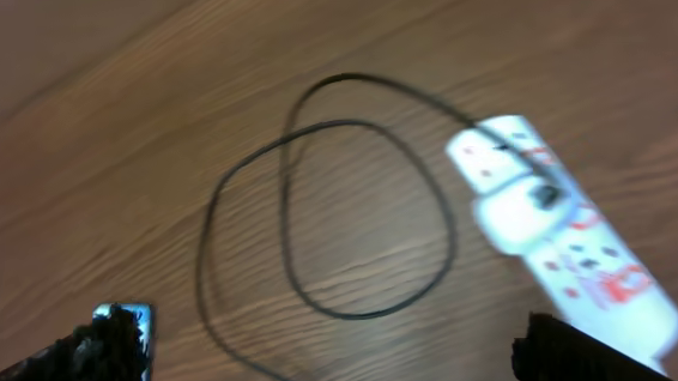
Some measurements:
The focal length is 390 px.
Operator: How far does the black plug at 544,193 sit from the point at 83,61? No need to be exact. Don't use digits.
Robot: five hundred eighty-one millimetres
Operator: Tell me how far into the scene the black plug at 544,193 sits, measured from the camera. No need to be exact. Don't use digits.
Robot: two hundred seventy-four millimetres
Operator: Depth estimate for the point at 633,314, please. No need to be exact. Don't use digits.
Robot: two hundred seventy-two millimetres
